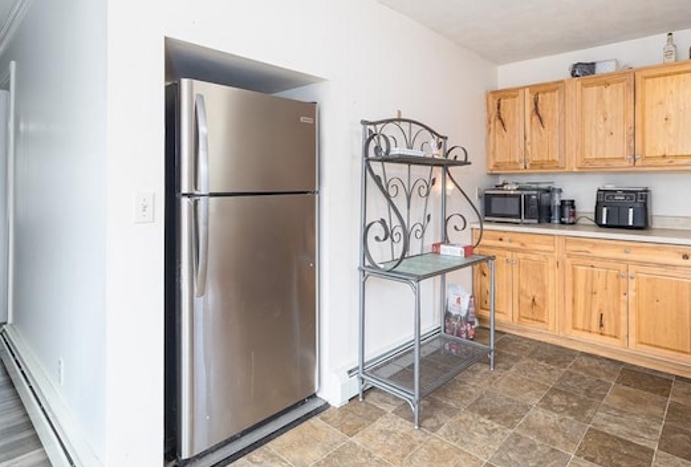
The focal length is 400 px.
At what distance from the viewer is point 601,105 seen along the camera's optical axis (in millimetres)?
3205

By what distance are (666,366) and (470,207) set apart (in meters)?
1.89

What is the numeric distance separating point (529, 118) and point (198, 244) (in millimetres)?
3174

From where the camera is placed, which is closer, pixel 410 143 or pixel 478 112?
pixel 410 143

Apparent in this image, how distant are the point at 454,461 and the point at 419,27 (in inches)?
113

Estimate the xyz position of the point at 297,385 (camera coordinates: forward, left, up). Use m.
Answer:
(2.36, 0.27, -0.87)

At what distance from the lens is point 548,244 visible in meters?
3.26

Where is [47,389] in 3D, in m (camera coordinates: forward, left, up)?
(2.39, 1.71, -0.89)

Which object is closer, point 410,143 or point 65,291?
point 65,291

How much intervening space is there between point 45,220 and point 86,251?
87cm

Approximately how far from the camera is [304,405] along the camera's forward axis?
96.7 inches

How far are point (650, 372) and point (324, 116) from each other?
292 cm

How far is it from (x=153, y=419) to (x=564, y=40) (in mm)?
3977

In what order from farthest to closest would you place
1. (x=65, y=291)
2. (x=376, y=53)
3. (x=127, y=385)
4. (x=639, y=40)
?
(x=639, y=40) > (x=376, y=53) > (x=65, y=291) > (x=127, y=385)

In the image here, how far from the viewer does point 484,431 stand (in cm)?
218

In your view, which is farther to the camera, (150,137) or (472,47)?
(472,47)

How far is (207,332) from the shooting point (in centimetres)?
191

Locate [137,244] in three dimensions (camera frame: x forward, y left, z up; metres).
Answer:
(1.65, 0.84, -0.04)

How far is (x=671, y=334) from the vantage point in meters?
2.75

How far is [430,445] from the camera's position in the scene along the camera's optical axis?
6.85 feet

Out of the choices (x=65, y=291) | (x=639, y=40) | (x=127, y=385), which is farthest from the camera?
(x=639, y=40)

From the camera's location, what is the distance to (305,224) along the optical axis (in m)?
2.33

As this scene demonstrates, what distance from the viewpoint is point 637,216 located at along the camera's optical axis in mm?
3081
